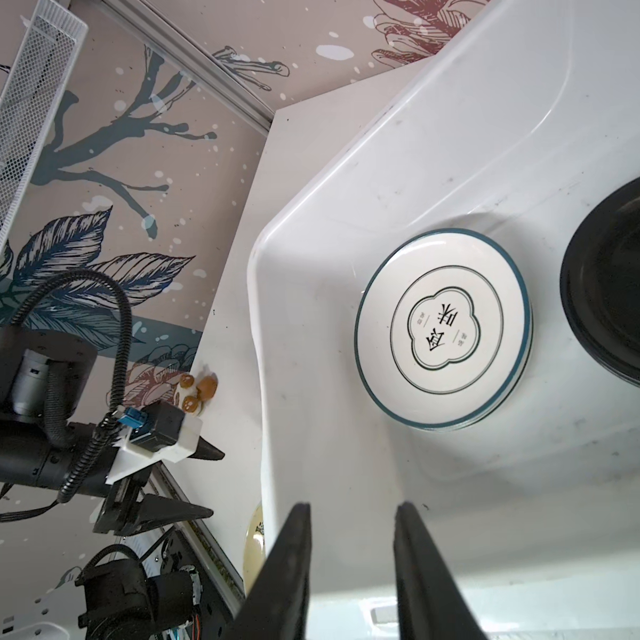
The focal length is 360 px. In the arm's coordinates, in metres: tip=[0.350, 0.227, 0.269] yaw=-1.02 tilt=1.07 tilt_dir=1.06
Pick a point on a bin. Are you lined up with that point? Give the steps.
Bin: pixel (561, 110)
Spot straight below the gripper: (568, 492)
Offset right in the picture ≈ 0.066 m
Offset up in the picture ≈ 0.279 m
Picture right, in the arm's axes = (cos(yaw), sin(yaw)) = (cos(-1.02), sin(-1.02)) = (0.523, -0.852)
Picture up, in the arm's axes = (-sin(yaw), cos(yaw)) = (0.852, 0.523)
Move = offset right × picture right + offset up × picture up = 0.066 × (0.523, -0.852) + 0.279 × (0.852, 0.523) = (0.272, 0.090) m
Goal = tip + move = (0.350, 0.227) + (0.272, 0.090) = (0.622, 0.317) m
Length of the move = √(0.272² + 0.090²) = 0.287 m
Lined up (within 0.02 m)? 0.287 ≥ 0.02, so no
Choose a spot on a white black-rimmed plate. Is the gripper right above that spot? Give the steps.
White black-rimmed plate: pixel (445, 330)
Spot straight below the gripper: (568, 492)
Offset right in the picture ≈ -0.071 m
Offset up in the picture ≈ 0.131 m
Picture right, in the arm's axes = (cos(yaw), sin(yaw)) = (cos(-1.02), sin(-1.02)) = (0.523, -0.852)
Picture up, in the arm's axes = (-sin(yaw), cos(yaw)) = (0.852, 0.523)
Move = offset right × picture right + offset up × picture up = -0.071 × (0.523, -0.852) + 0.131 × (0.852, 0.523) = (0.074, 0.129) m
Goal = tip + move = (0.350, 0.227) + (0.074, 0.129) = (0.424, 0.356) m
Length of the move = √(0.074² + 0.129²) = 0.149 m
Lined up (within 0.02 m)? 0.149 ≥ 0.02, so no
